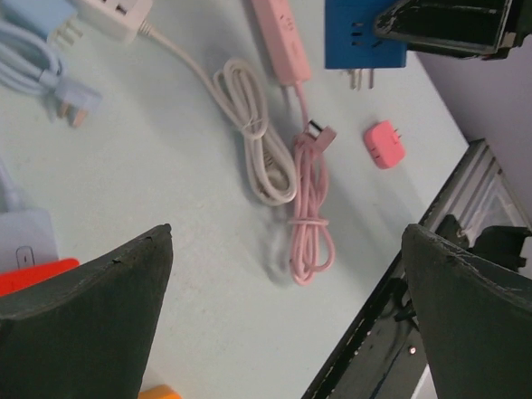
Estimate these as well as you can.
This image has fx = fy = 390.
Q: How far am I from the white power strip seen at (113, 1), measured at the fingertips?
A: Something like 34.2 cm.
